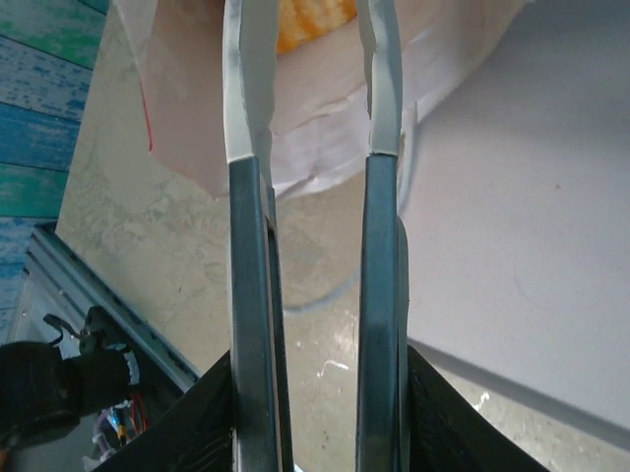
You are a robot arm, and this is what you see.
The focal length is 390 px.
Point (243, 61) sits 85 mm from the camera.
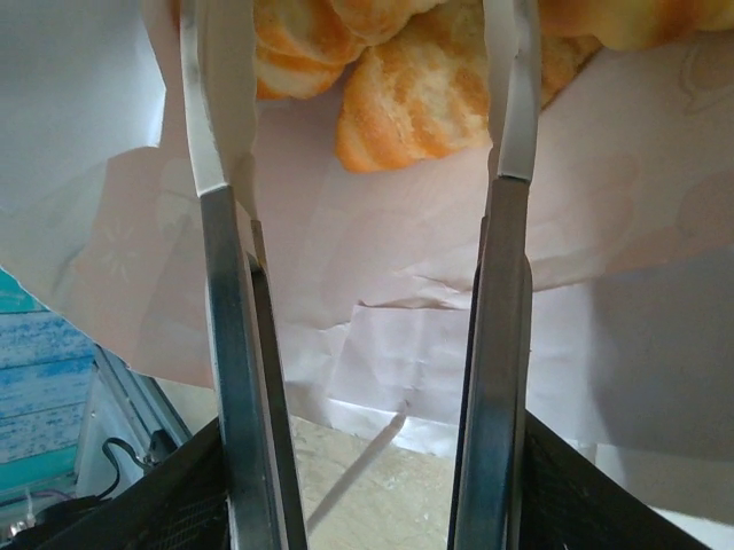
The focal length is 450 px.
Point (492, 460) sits 72 mm from the camera.
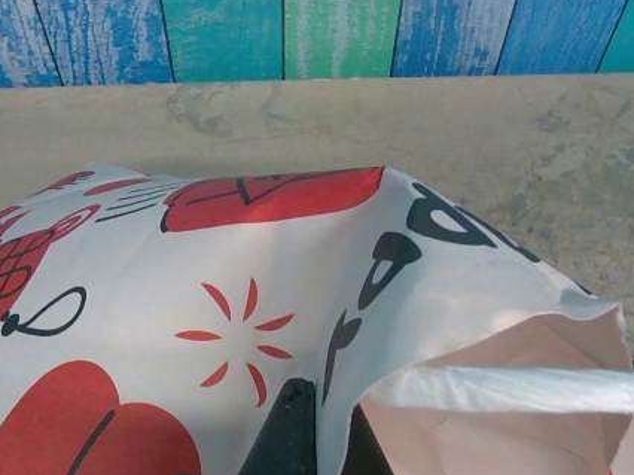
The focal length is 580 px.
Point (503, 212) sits 402 mm from the camera.
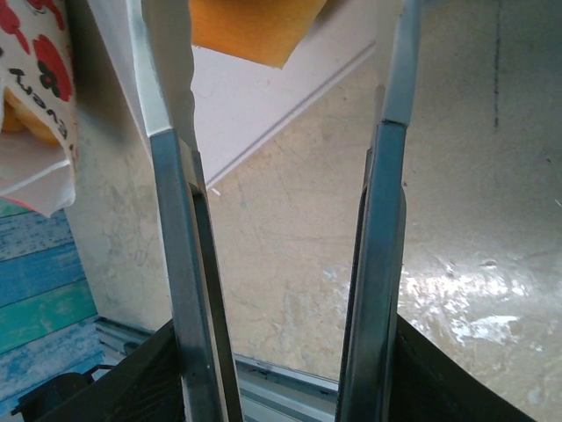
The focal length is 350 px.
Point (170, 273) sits 77 mm from the camera.
